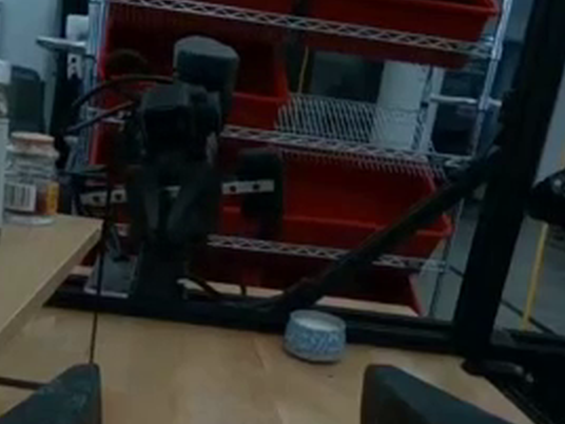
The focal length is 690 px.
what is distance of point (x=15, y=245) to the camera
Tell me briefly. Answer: About 39.0 centimeters from the camera.
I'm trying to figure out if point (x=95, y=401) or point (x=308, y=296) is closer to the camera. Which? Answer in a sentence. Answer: That would be point (x=95, y=401).
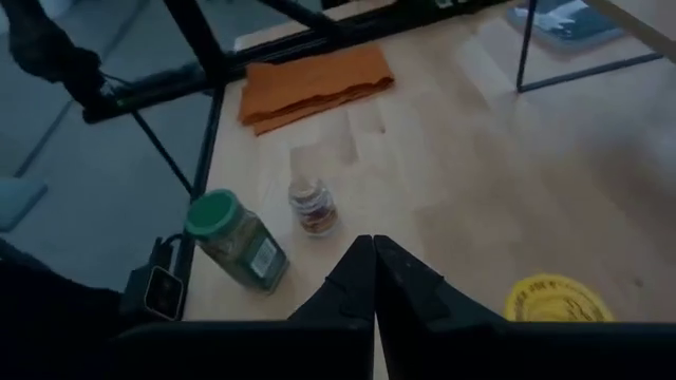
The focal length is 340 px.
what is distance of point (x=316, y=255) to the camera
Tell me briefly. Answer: About 34.6 centimeters from the camera.
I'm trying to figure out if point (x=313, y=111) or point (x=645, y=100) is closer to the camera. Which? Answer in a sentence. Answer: That would be point (x=645, y=100).
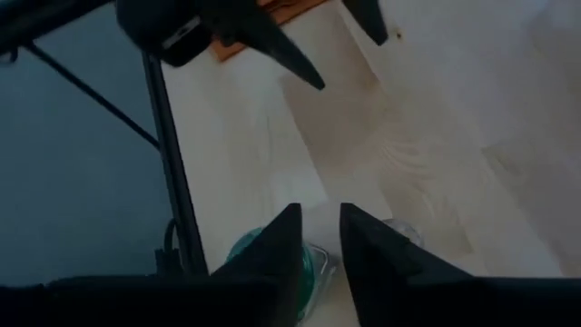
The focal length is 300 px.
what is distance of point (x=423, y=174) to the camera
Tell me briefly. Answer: About 23.7 centimeters from the camera.
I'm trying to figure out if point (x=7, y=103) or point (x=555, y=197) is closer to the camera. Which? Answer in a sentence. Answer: That would be point (x=555, y=197).
